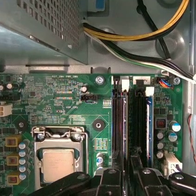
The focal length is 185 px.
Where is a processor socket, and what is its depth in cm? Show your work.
Location: (61, 163)
Opposite edges: (42, 165), (74, 165)
Size in pixels = 74 - 42 = 32 px
Actual size ≈ 3.1 cm
Depth = focal length * actual size / size in pixels = 185 * 3.1 / 32 = 17.9 cm
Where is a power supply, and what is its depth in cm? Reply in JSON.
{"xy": [22, 10], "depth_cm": 5.6}
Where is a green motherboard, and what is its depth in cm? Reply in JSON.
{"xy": [58, 98], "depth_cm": 17.7}
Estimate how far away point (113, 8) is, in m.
0.183
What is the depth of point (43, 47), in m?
0.079
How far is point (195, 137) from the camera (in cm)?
19.0
